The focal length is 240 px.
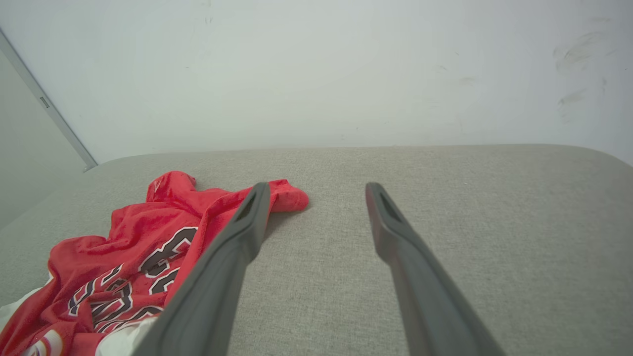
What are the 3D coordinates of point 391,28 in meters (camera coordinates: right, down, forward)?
(0.151, -0.291, 0.472)

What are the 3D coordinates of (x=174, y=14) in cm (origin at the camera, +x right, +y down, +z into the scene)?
(-32.4, -37.0, 54.1)

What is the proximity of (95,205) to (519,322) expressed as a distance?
1.985 ft

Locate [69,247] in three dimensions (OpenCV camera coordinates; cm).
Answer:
(-29.5, 8.7, 27.6)

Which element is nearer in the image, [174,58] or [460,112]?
[460,112]

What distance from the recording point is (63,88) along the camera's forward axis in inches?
28.90

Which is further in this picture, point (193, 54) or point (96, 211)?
point (193, 54)

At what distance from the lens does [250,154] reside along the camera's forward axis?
1.649ft

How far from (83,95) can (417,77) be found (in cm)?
98.0

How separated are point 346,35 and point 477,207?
41.0cm

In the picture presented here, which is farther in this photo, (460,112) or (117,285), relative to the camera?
(460,112)

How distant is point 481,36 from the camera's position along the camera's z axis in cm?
44.6

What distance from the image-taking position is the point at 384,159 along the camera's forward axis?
40.4 cm

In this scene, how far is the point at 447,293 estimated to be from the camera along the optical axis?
0.203ft

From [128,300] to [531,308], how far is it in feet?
1.206

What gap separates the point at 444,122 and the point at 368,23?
0.897 feet

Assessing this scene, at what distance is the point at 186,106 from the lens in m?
0.673

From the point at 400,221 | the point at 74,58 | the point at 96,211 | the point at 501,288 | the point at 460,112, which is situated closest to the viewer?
the point at 400,221

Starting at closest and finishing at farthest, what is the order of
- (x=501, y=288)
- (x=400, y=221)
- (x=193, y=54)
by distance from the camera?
(x=400, y=221), (x=501, y=288), (x=193, y=54)

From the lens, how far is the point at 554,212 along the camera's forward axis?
26.3 cm

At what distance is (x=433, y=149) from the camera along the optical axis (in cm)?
41.6

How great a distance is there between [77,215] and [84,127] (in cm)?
62.3

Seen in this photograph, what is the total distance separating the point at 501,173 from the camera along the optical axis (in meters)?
0.331
